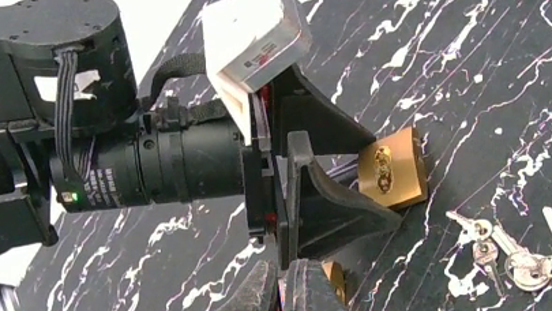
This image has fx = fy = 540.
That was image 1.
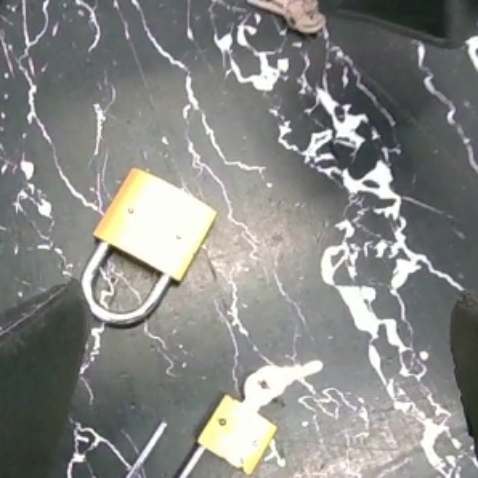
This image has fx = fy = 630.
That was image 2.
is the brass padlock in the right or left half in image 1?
Right
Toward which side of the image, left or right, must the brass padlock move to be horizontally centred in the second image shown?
Right
